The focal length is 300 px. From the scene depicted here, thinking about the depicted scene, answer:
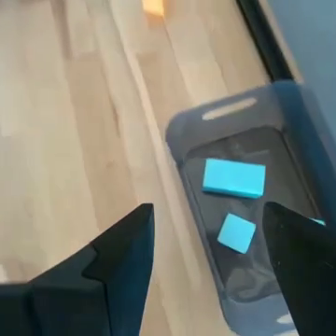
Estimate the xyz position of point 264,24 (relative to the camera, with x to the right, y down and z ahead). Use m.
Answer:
(0.119, -0.176, 0.362)

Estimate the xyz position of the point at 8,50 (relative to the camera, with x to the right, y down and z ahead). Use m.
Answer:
(-0.215, -0.159, 0.412)

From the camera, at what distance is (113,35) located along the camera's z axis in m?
0.400

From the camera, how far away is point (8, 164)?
14.55 inches

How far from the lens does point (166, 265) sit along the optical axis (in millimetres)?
321

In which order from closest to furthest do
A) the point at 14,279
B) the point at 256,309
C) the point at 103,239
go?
the point at 103,239, the point at 256,309, the point at 14,279

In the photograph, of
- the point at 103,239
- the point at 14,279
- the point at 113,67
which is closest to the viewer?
the point at 103,239

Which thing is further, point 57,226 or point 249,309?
point 57,226

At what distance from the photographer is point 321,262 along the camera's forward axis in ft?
0.233

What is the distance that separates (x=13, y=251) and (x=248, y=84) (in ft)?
1.098

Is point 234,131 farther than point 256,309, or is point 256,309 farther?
point 234,131

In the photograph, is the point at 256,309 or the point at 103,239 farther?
the point at 256,309

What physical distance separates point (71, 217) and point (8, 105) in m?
0.171

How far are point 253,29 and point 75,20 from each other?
0.782 feet

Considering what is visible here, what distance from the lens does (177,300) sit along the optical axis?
312 millimetres

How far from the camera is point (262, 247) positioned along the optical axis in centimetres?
31.4

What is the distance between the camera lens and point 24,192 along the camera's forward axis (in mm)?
358

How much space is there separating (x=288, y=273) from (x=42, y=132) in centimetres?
35.3

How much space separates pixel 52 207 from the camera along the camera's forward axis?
350 mm

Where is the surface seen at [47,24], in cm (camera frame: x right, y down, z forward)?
(-16.5, -19.6, 41.5)

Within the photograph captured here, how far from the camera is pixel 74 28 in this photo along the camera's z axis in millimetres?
409

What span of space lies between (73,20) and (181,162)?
0.250 m

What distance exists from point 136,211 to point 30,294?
0.205 ft
